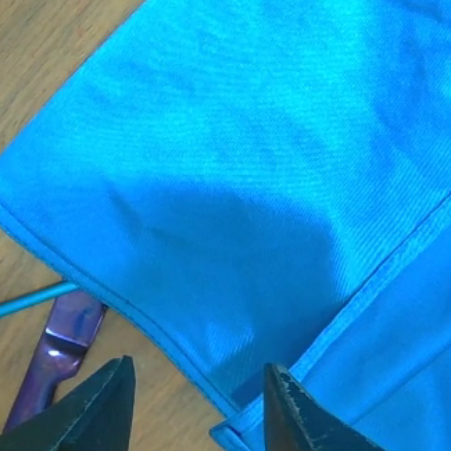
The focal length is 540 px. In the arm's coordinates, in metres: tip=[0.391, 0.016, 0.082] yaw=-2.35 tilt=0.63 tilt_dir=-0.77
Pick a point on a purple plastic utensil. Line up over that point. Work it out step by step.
Purple plastic utensil: at (77, 314)
Spot straight below the gripper: (204, 313)
Gap right in the image: about -0.050 m
Gap up in the image: about -0.002 m
Image right, in the arm's axes = (cos(yaw), sin(yaw)) = (cos(-2.35), sin(-2.35)) = (-0.703, -0.711)
Image up, in the arm's axes = (-sin(yaw), cos(yaw)) = (0.711, -0.703)
Move = gap right * image right + gap up * image up = -0.050 * (-0.703, -0.711) + (-0.002) * (0.711, -0.703) = (0.034, 0.037) m
Goal = tip + move = (0.391, 0.016) + (0.034, 0.037) = (0.425, 0.053) m
Length of the move = sqrt(0.034^2 + 0.037^2) = 0.050 m
Lined up before the move (within 0.02 m)? 0.050 >= 0.02, so no
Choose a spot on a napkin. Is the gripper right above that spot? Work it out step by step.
Napkin: at (361, 168)
Spot straight below the gripper: (204, 313)
Gap right in the image: about 0.057 m
Gap up in the image: about 0.056 m
Image right, in the arm's axes = (cos(yaw), sin(yaw)) = (cos(-2.35), sin(-2.35)) = (-0.703, -0.711)
Image up, in the arm's axes = (-sin(yaw), cos(yaw)) = (0.711, -0.703)
Move = gap right * image right + gap up * image up = 0.057 * (-0.703, -0.711) + 0.056 * (0.711, -0.703) = (0.000, -0.080) m
Goal = tip + move = (0.391, 0.016) + (0.000, -0.080) = (0.391, -0.064) m
Length of the move = sqrt(0.000^2 + (-0.080)^2) = 0.080 m
Lined up (within 0.02 m)? 0.080 >= 0.02, so no
